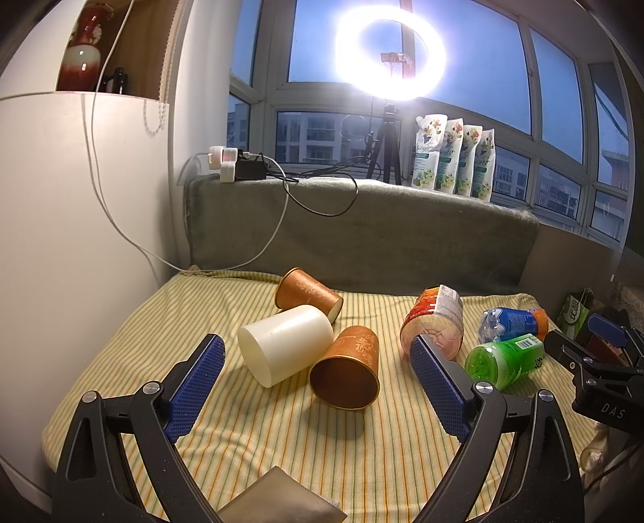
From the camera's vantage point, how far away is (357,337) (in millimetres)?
262

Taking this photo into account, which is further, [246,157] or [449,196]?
[246,157]

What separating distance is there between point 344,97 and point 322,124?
0.185 m

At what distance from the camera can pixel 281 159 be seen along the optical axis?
1199 mm

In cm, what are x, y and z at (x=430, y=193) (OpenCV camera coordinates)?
(23.1, -15.0, 45.1)

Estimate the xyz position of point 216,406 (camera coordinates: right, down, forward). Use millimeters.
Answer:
(-107, 148, 220)

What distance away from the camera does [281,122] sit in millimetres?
1110

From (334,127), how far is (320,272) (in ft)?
3.087

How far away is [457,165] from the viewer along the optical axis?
0.554 m

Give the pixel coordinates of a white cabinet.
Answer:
(81,241)

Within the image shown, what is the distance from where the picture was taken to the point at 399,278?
19.95 inches

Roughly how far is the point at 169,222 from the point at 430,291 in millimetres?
554

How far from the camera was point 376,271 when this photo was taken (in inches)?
19.81

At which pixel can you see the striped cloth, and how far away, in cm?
(281, 442), 19.2 cm

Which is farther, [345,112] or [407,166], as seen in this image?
[407,166]

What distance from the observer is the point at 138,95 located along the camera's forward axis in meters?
0.302

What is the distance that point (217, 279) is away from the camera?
475 millimetres

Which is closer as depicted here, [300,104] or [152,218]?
[152,218]

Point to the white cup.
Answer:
[283,343]

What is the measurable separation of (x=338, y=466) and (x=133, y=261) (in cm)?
47.7
